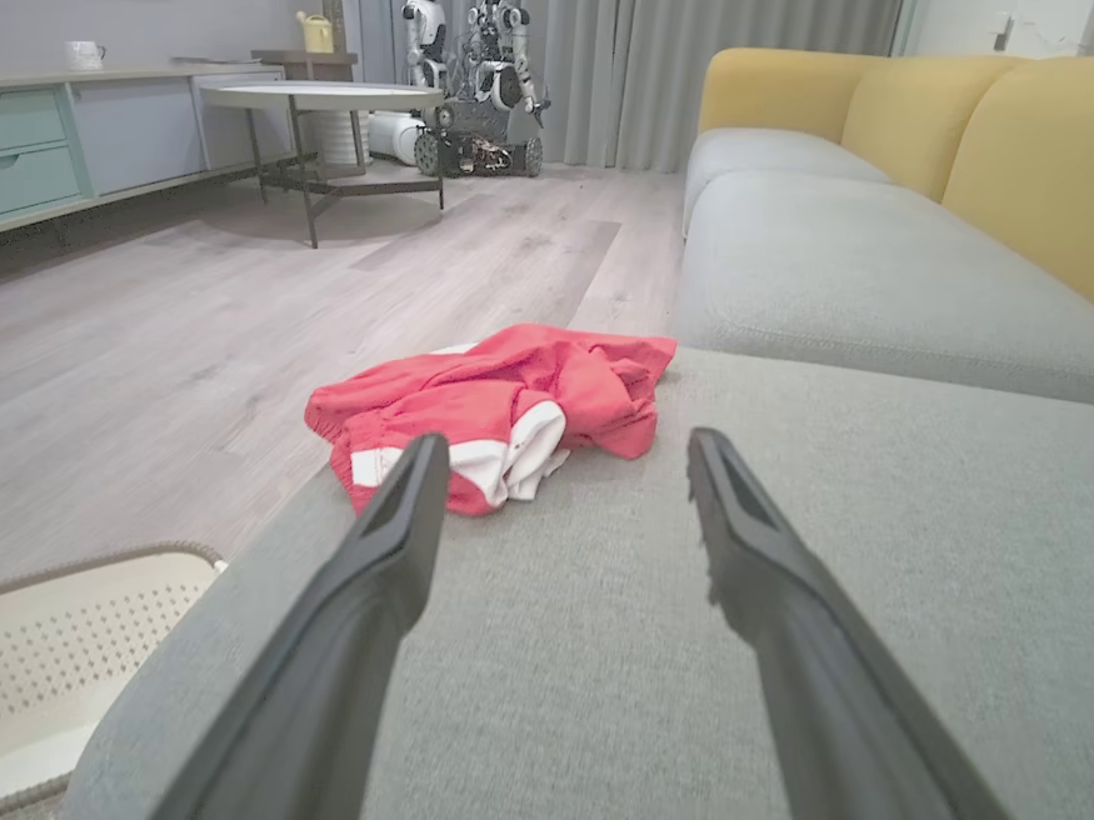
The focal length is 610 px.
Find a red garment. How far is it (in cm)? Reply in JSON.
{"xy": [544, 393], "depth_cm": 37.2}
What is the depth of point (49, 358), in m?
1.276
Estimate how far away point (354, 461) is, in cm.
34.1
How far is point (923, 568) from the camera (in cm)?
31.1
